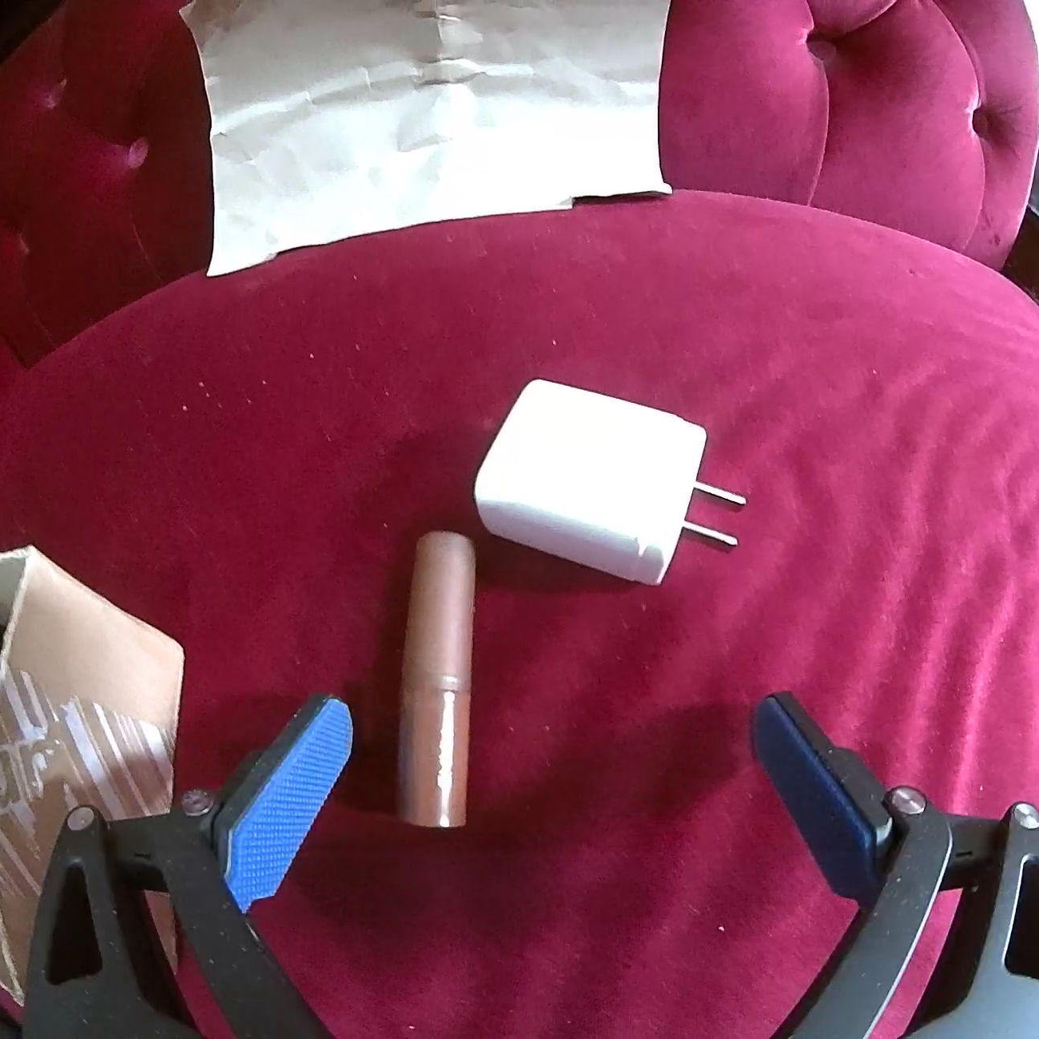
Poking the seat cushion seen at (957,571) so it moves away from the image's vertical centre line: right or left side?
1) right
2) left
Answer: 2
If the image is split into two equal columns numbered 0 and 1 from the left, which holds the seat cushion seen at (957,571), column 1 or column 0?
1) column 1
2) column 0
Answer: 1
